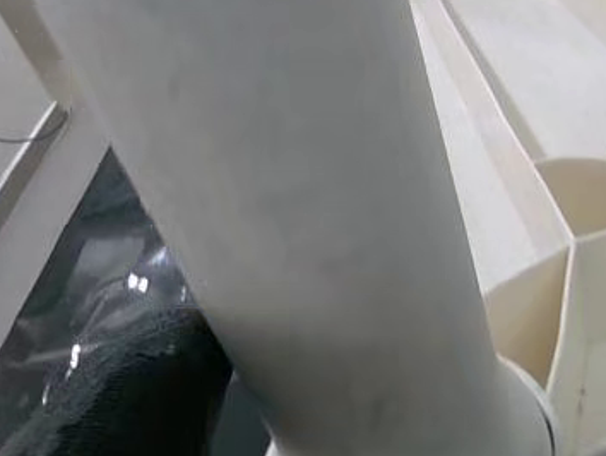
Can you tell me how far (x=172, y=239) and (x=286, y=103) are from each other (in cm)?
2.3

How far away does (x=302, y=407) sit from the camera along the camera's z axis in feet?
0.29

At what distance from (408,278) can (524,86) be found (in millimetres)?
253

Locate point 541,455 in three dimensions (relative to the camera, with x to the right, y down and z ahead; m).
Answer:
(0.037, 0.035, 0.103)

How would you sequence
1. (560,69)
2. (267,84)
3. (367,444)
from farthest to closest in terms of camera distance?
1. (560,69)
2. (367,444)
3. (267,84)

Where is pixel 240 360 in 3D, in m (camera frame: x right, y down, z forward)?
(-0.007, 0.016, 0.086)

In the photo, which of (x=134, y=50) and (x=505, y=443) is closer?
(x=134, y=50)

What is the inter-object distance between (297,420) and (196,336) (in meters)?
0.02

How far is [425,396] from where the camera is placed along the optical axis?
3.41 inches

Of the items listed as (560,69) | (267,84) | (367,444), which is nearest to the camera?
(267,84)

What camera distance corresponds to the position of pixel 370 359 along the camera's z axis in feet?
0.27

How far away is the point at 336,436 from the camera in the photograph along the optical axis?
9.0 cm

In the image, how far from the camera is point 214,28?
6.3 cm

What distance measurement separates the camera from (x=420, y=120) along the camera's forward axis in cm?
7.3

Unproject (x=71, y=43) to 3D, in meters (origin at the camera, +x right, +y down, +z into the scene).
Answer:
(-0.022, -0.017, 0.070)

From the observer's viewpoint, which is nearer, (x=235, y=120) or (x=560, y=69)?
(x=235, y=120)

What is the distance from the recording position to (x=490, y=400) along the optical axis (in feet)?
0.31

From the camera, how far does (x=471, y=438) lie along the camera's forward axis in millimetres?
93

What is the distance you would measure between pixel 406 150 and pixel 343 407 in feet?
0.11

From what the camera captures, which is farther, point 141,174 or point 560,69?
point 560,69

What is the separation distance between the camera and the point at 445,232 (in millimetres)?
79

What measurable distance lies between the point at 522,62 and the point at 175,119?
29.0 centimetres

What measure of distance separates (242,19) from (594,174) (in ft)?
0.54
